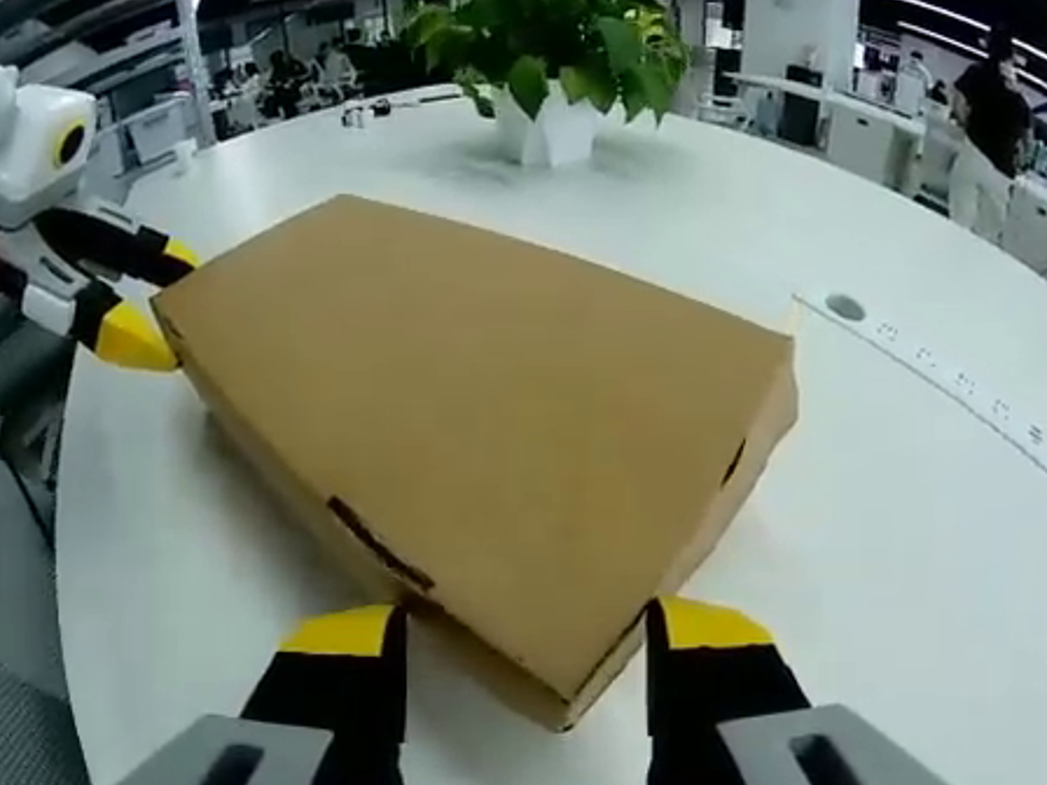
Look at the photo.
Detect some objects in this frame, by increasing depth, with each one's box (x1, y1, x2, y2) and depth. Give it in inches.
1. white office chair: [694, 93, 748, 128]; 143.8 in
2. white office chair: [229, 91, 264, 131]; 162.9 in
3. white office chair: [299, 58, 334, 112]; 174.7 in

